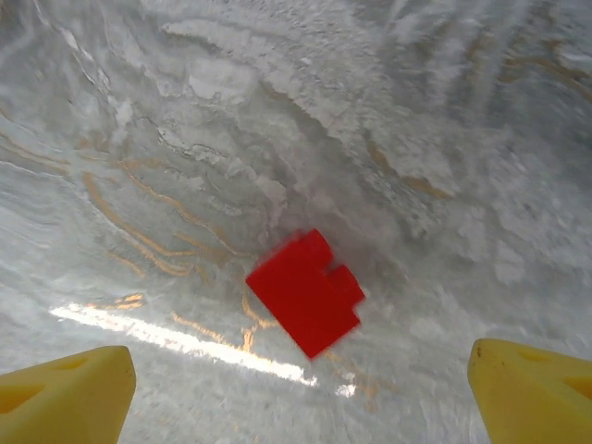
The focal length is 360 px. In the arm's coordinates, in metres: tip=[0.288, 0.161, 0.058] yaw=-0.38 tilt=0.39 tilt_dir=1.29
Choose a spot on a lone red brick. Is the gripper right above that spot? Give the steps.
Lone red brick: at (305, 293)
Spot straight below the gripper: (302, 337)
Gap right in the picture ~ 0.001 m
Gap up in the picture ~ 0.014 m
Picture right, in the arm's axes = (cos(yaw), sin(yaw)) = (cos(-0.38), sin(-0.38)) = (0.929, -0.371)
Picture up, in the arm's axes = (-sin(yaw), cos(yaw)) = (0.371, 0.929)
Move = gap right * picture right + gap up * picture up = 0.001 * (0.929, -0.371) + 0.014 * (0.371, 0.929) = (0.006, 0.013) m
Goal = tip + move = (0.288, 0.161) + (0.006, 0.013) = (0.294, 0.174) m
Length of the move = sqrt(0.006**2 + 0.013**2) = 0.014 m
Lined up (within 0.02 m)? 0.014 < 0.02, so yes
